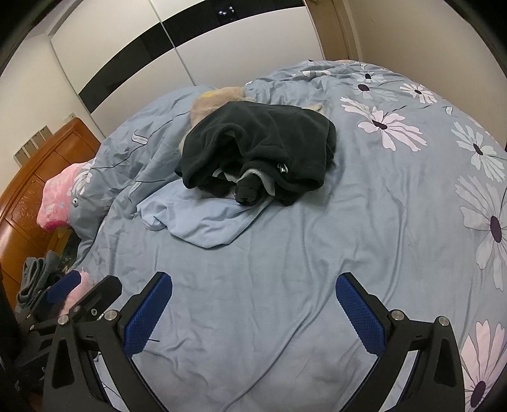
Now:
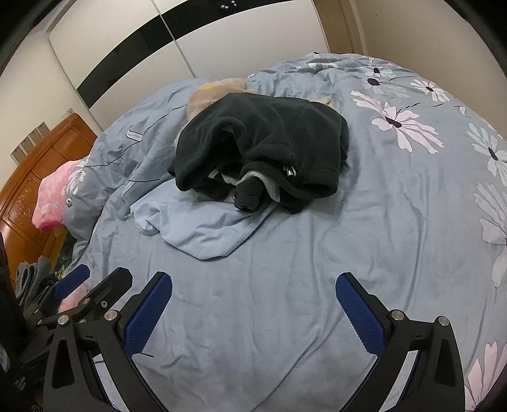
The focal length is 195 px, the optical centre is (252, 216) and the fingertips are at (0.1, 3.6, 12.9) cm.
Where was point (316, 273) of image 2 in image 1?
[308, 256]
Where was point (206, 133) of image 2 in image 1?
[211, 137]
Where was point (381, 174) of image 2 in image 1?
[365, 171]
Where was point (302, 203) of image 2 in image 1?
[294, 196]
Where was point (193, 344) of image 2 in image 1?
[197, 326]
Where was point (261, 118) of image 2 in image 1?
[259, 124]
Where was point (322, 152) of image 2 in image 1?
[310, 152]
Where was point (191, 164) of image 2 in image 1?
[197, 164]
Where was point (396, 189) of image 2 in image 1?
[379, 185]
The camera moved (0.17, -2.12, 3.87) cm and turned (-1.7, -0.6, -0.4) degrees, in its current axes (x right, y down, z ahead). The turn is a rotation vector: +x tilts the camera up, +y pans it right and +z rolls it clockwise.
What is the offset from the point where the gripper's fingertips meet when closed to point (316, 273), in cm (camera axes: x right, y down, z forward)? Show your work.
Match in image 1: (308, 256)
Lens distortion: too large to triangulate
Estimated depth ~ 21.8 cm
Right of the camera ~ 7.7 cm
Down from the camera ~ 6.9 cm
From the fingertips = (right, down, depth) - fingertips = (7.7, 6.9, 21.8) - (0.1, 3.6, 12.9) = (7.6, 3.3, 8.9) cm
Would closing now pinch that exact spot? no
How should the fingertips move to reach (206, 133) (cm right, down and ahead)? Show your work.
Match in image 1: (211, 137)
Lens distortion: small
Corrected for the turn = (211, 137) rotated by (1.7, 0.6, 0.4) degrees = (213, 130)
Shift in x = 213 - 206 = 7 px, too small to triangulate
Estimated depth ~ 26.1 cm
Right of the camera ~ -6.7 cm
Down from the camera ~ -12.2 cm
From the fingertips = (right, down, depth) - fingertips = (-6.7, -12.2, 26.1) - (0.1, 3.6, 12.9) = (-6.8, -15.8, 13.2) cm
Would closing now pinch that exact spot? no
